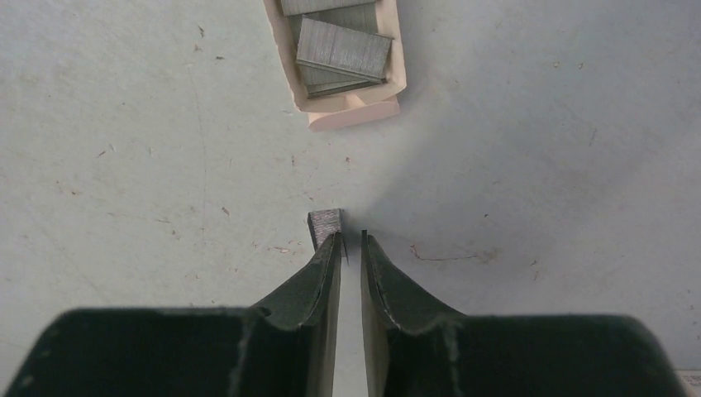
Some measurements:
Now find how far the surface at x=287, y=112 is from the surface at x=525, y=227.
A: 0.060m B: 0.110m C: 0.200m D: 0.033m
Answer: B
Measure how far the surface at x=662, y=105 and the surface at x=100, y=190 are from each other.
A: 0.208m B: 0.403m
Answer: A
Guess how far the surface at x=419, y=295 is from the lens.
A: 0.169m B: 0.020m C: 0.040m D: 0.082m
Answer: D
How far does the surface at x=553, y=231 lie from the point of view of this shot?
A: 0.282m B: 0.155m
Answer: B
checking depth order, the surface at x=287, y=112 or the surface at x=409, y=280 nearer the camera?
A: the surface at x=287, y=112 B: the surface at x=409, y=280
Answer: B
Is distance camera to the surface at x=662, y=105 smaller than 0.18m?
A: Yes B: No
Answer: A
